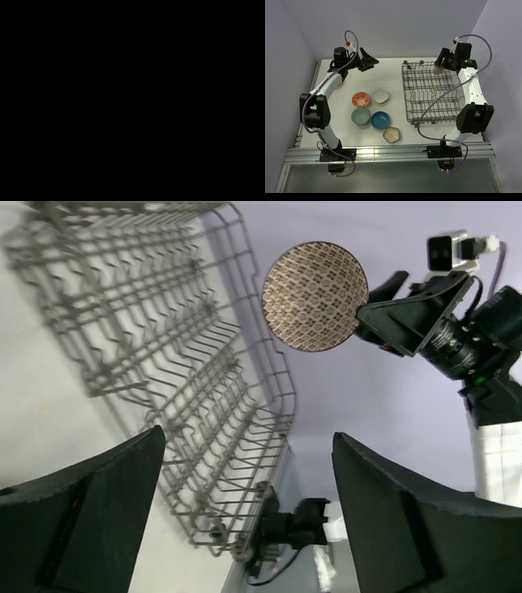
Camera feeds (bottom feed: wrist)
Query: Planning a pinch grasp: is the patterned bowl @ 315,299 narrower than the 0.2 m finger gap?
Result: yes
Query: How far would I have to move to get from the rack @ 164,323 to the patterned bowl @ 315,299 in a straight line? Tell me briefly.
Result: Best guess: 0.265 m.
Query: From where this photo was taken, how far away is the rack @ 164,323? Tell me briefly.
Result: Depth: 0.495 m.
